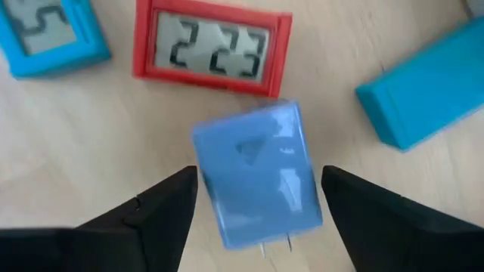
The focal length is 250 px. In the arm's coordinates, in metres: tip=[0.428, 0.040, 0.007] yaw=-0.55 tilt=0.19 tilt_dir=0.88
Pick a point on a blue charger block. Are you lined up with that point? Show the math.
Blue charger block: pixel (251, 147)
Spot straight below the gripper: (264, 175)
Offset right in the picture ≈ -0.007 m
Offset up in the picture ≈ 0.016 m
Picture right, in the arm's axes = (cos(yaw), sin(yaw)) = (cos(-0.55), sin(-0.55)) = (0.853, -0.523)
Picture up, in the arm's axes = (-sin(yaw), cos(yaw)) = (0.523, 0.853)
Move = offset right × picture right + offset up × picture up = -0.007 × (0.853, -0.523) + 0.016 × (0.523, 0.853) = (0.002, 0.017) m
Target = tip + move = (0.428, 0.040) + (0.002, 0.017) = (0.430, 0.057) m
Distance to move = √(0.002² + 0.017²) = 0.017 m
Lined up (within 0.02 m)? 0.017 < 0.02, so yes
